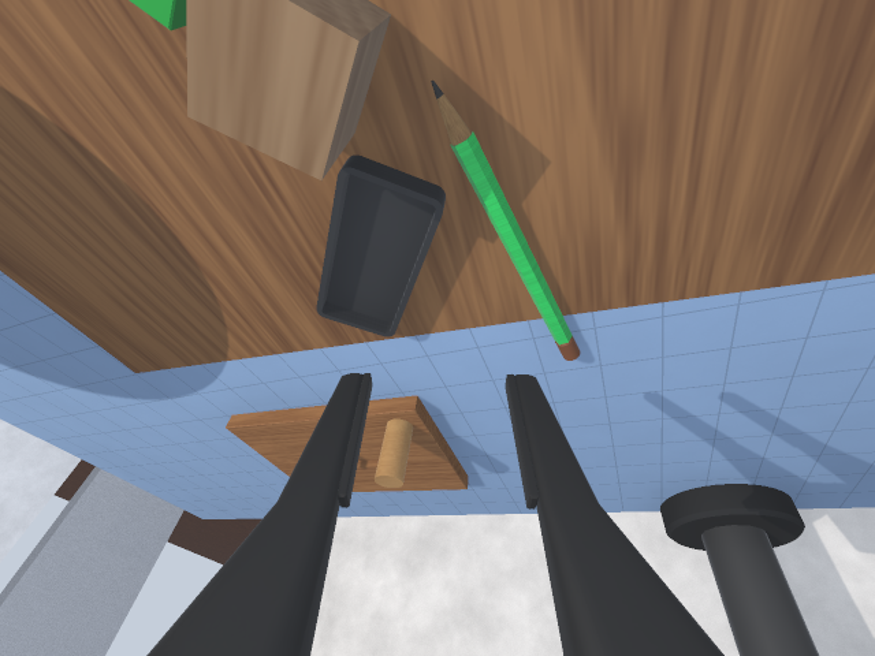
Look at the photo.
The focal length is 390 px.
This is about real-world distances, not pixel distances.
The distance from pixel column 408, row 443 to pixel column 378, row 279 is 11.5 cm.
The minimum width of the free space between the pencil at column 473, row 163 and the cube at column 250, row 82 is 1.7 cm.
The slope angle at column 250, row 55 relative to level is 0 deg.
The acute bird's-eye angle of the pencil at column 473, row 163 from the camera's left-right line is 59 deg.
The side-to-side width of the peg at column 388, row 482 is 1.7 cm.
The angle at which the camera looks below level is 44 deg.
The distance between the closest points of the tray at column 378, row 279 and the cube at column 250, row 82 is 0.8 cm.
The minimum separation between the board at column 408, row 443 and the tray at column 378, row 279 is 6.6 cm.
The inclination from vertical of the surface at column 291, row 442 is 90 deg.
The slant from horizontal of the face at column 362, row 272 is 0 deg.
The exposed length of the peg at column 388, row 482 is 3.7 cm.
